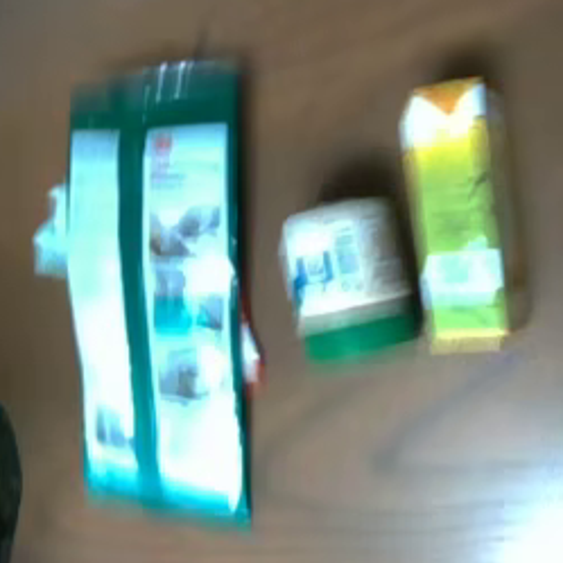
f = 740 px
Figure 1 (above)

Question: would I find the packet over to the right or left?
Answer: left

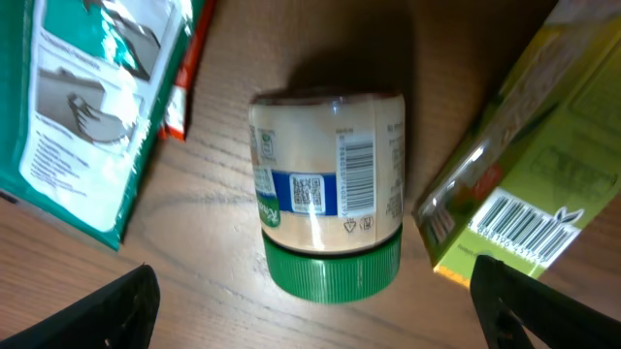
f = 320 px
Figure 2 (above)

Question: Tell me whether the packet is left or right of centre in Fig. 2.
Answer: left

